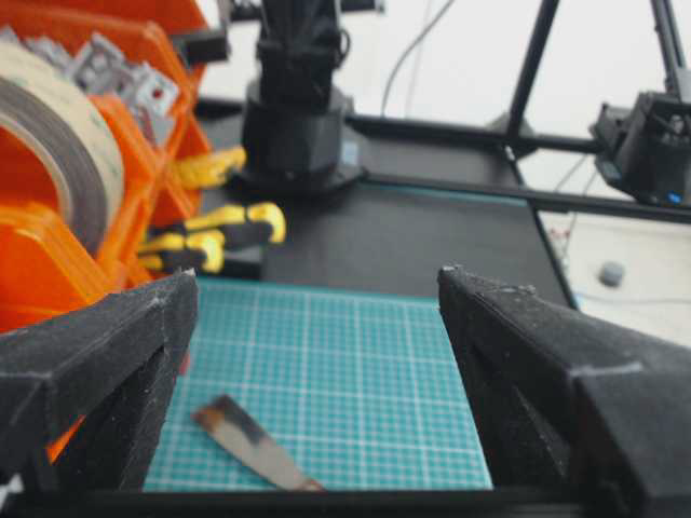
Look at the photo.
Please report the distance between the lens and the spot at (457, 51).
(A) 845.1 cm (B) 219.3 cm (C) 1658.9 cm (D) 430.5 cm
B
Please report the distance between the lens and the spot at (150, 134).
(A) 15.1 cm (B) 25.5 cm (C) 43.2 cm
C
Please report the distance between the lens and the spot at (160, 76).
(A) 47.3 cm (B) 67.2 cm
A
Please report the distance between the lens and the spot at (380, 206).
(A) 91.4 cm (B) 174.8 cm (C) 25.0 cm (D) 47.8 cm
A
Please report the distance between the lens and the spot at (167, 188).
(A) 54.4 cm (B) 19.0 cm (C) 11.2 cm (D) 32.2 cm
A
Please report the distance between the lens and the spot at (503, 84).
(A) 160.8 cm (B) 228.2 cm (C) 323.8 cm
B
